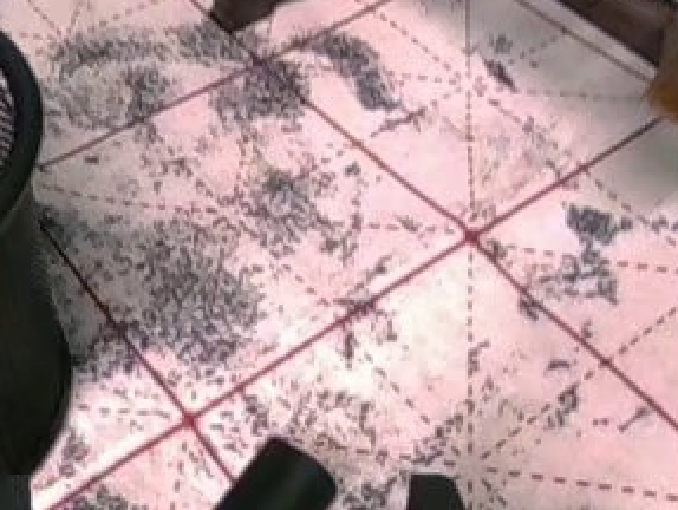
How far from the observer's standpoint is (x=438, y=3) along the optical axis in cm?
35.6

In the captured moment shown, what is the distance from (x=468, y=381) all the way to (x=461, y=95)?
111mm

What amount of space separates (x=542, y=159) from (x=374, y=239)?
6.6 cm

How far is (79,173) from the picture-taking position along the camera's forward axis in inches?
11.18

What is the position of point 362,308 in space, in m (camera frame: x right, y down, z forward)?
(0.006, 0.015, 0.267)

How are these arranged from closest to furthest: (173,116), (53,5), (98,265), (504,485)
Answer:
1. (504,485)
2. (98,265)
3. (173,116)
4. (53,5)

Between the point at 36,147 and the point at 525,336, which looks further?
the point at 525,336

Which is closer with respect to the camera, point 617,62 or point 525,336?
point 525,336

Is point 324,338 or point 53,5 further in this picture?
point 53,5

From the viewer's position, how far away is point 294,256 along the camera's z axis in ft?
0.902

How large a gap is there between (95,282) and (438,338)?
0.318 ft

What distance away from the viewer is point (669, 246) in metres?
0.295

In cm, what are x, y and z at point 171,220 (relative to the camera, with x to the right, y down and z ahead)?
(-5.1, -1.0, 27.7)

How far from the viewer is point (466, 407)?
0.829 feet

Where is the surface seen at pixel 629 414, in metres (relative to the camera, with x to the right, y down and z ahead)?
(0.074, 0.041, 0.258)

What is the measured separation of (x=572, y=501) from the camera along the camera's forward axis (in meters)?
0.241

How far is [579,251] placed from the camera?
290mm

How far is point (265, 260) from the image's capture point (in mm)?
272

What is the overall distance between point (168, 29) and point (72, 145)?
2.58 inches

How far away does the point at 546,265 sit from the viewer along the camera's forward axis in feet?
0.935

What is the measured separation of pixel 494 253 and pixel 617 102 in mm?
84

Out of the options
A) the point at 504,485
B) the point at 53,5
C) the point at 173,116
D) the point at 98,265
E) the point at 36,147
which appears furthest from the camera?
the point at 53,5

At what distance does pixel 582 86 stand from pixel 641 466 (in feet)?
0.459
